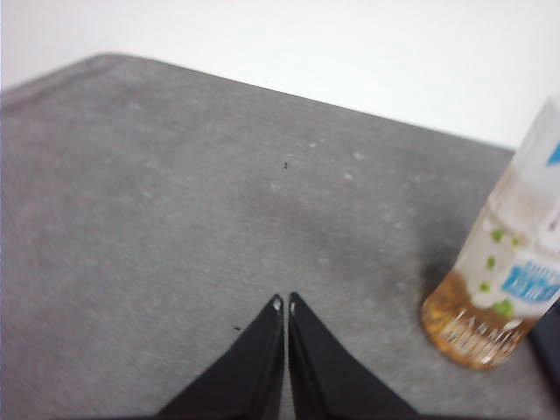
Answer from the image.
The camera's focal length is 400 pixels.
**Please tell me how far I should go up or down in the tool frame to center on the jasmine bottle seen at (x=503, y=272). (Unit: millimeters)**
46 mm down

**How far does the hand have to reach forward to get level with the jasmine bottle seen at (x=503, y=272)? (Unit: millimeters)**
around 103 mm

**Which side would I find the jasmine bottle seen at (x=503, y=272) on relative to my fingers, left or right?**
right

